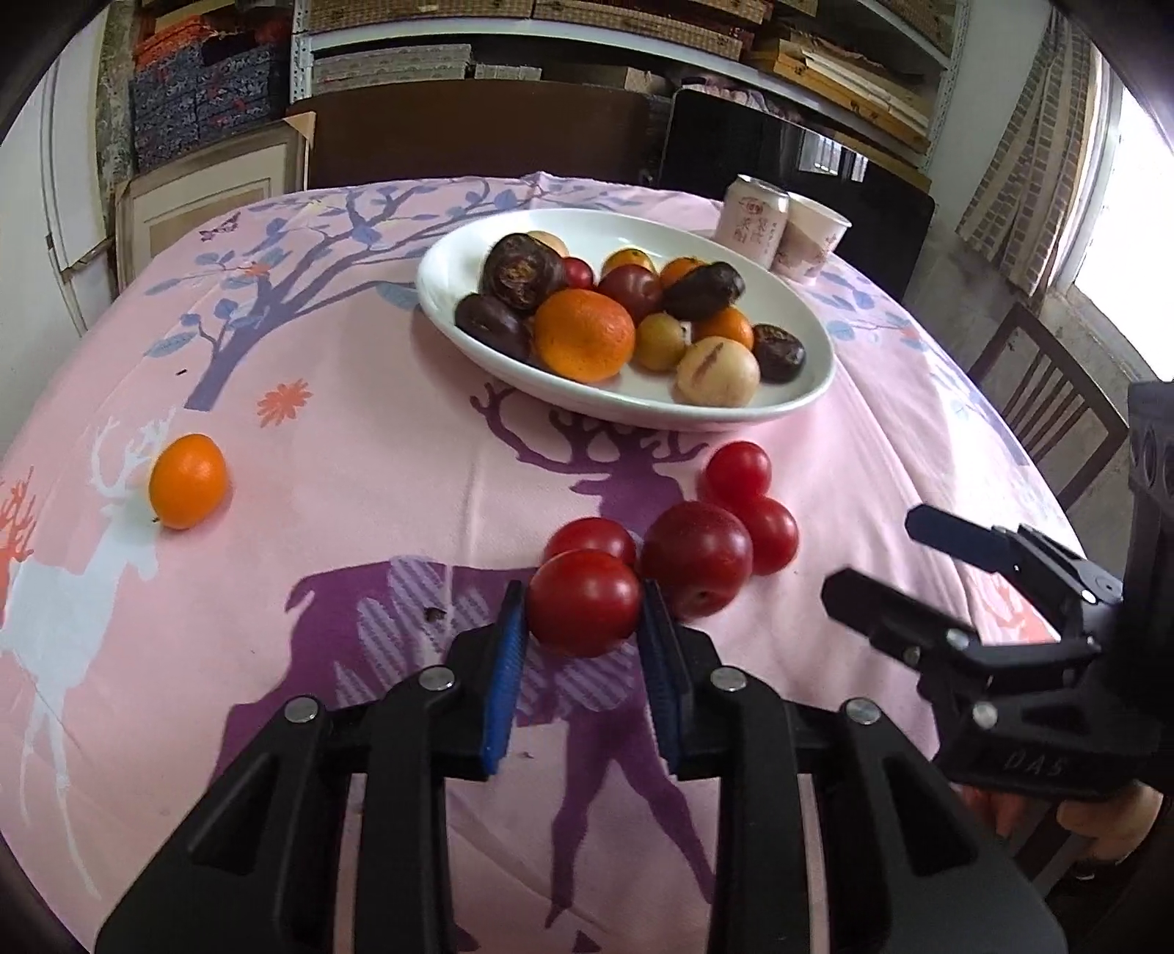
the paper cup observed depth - 351 mm
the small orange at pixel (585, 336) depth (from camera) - 186 mm
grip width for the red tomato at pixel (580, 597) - 29 mm
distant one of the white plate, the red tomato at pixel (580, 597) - the white plate
